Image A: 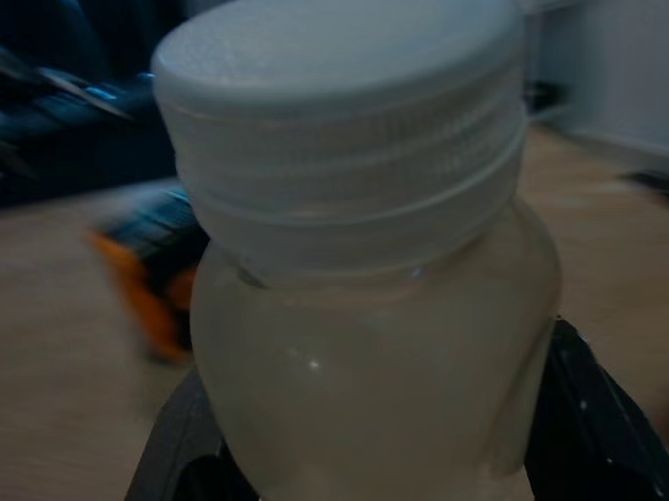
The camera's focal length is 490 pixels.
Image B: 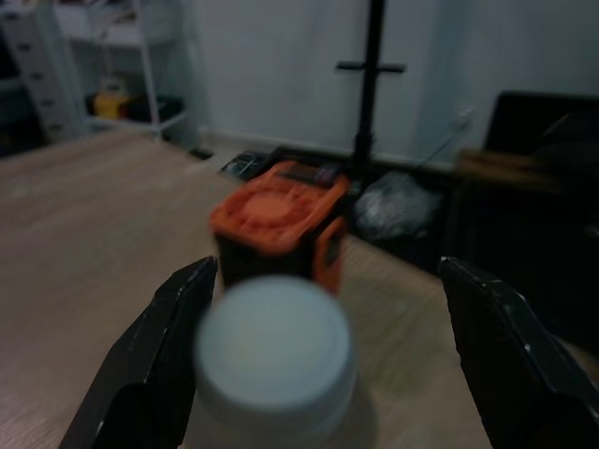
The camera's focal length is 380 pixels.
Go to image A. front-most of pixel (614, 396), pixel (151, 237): pixel (614, 396)
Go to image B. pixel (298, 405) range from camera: 77 millimetres
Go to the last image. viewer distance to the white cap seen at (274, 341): 91 millimetres
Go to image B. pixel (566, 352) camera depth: 67 millimetres
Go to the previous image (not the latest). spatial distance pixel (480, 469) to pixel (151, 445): 48 millimetres
